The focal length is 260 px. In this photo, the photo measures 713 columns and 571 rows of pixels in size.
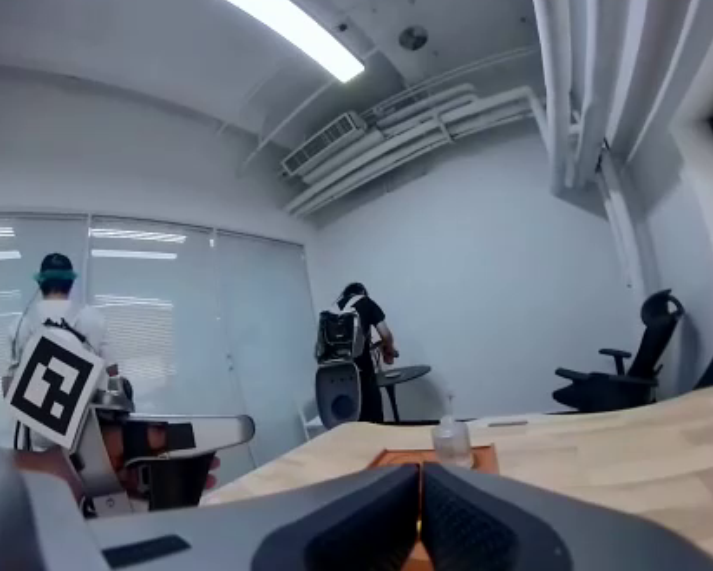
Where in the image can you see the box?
[391, 459]

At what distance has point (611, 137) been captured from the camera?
3.620 ft

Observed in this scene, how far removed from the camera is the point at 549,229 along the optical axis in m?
1.79

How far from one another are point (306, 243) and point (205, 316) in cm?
141.2

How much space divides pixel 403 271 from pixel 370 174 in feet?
3.32

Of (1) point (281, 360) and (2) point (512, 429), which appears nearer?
(2) point (512, 429)

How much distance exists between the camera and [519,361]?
1850 millimetres

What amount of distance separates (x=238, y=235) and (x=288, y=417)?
1.84 metres

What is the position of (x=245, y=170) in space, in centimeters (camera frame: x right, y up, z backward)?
(-121.7, 124.3, -281.6)

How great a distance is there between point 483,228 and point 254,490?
2348mm

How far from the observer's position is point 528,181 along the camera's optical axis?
1.93 meters

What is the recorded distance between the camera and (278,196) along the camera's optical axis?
3.06 meters

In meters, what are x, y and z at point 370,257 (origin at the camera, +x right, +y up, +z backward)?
(0.144, 0.299, -2.854)

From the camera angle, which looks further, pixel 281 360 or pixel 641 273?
pixel 281 360

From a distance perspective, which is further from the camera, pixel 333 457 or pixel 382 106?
pixel 382 106

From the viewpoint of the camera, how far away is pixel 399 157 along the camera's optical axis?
2.37 meters

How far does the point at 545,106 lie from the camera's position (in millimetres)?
1580

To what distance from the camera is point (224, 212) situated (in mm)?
2561
